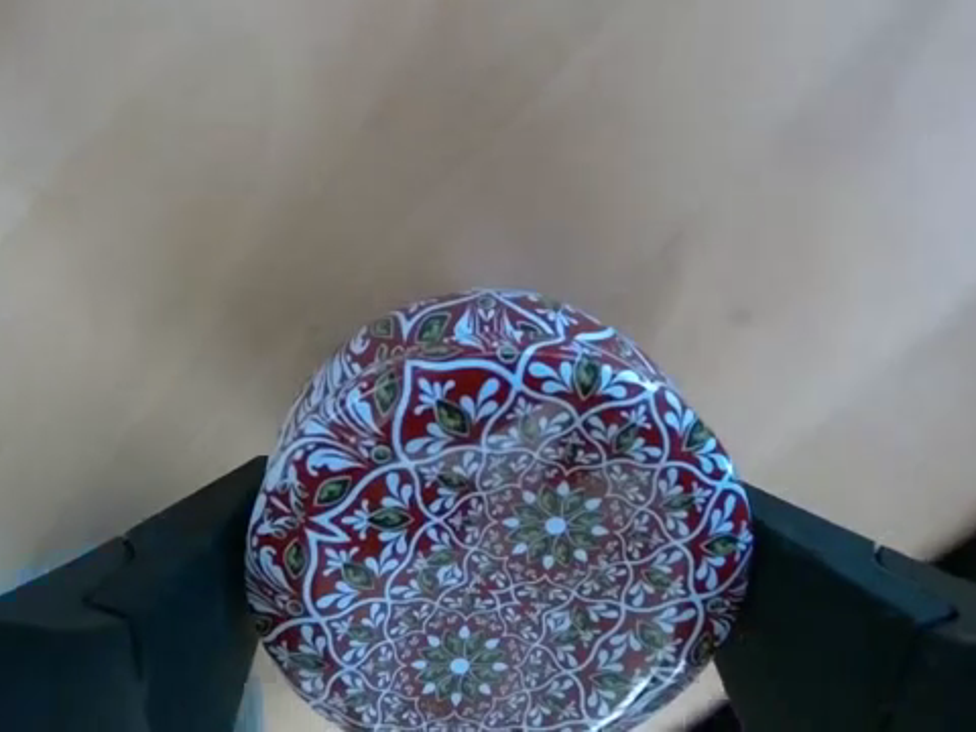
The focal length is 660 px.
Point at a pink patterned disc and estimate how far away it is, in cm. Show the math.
Position in the image: (499, 529)
Edges: (255, 511), (747, 511)
Span in the image = 747 - 255 = 492 px
Real span: about 5.8 cm
Depth = focal length * real span / span in the image = 660 * 5.8 / 492 = 7.8 cm
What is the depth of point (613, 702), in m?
0.084
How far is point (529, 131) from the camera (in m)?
0.099
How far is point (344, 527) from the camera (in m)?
0.076
